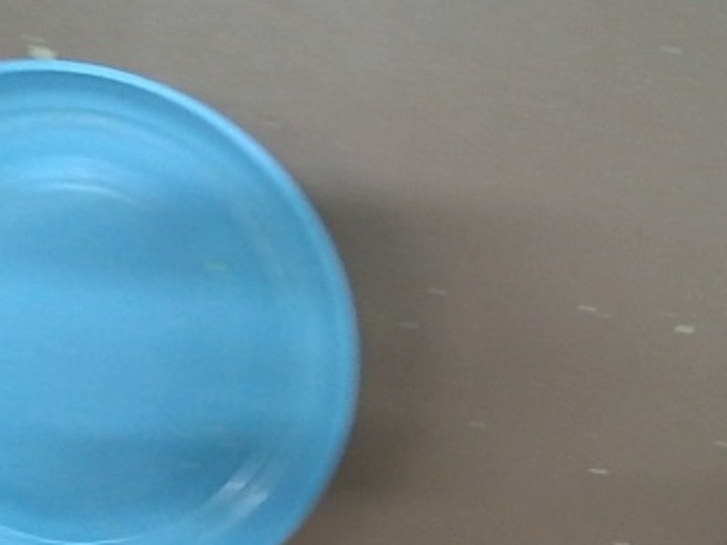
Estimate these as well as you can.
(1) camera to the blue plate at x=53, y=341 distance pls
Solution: 11.4 in
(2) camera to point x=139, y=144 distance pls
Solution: 10.9 in
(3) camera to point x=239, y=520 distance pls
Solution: 11.9 in
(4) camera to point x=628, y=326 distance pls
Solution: 13.1 in
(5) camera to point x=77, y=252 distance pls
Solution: 11.2 in
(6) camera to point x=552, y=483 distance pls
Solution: 13.4 in
